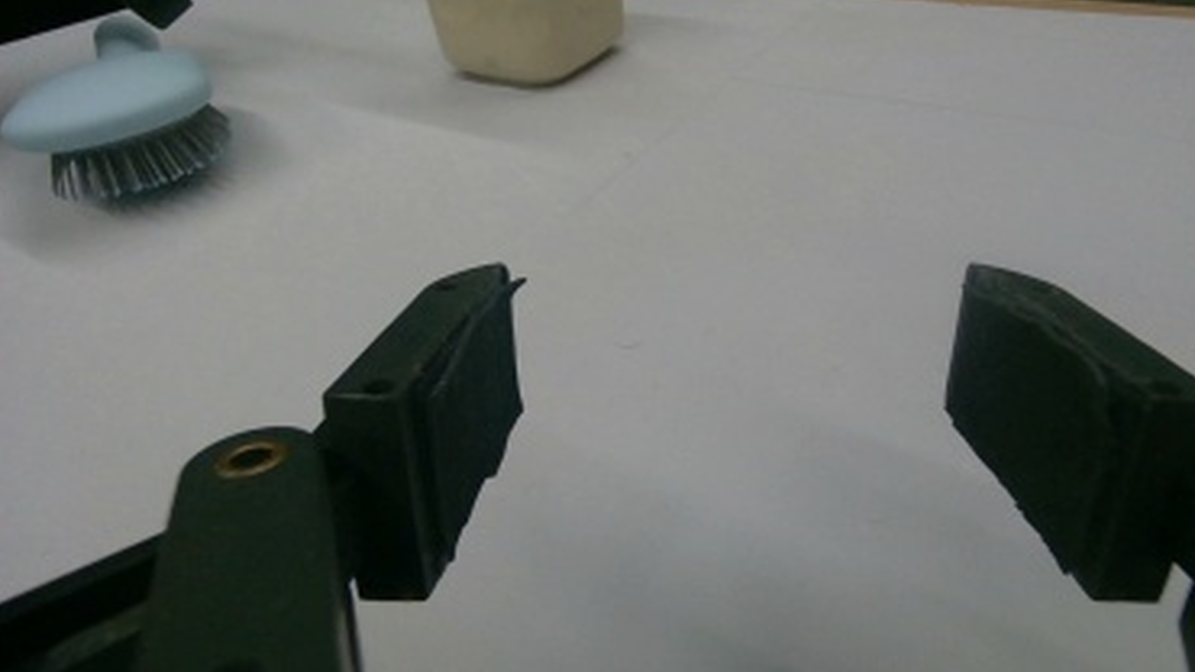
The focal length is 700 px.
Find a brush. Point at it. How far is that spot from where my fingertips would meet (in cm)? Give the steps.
Where the fingertips would meet: at (732, 334), depth ≈ 11.2 cm
Brush: at (121, 117), depth ≈ 25.0 cm
Ahead = object depth - fingertip depth = 25.0 - 11.2 = 13.8 cm
Right of the fingertips ≈ -20.9 cm
Down from the fingertips ≈ -7.0 cm
Total distance = √(ahead² + right² + down²) = √(13.8² + (-20.9)² + (-7.0)²) = 26.0 cm
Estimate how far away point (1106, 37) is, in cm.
35.9
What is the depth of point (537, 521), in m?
0.156
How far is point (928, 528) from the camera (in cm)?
14.8
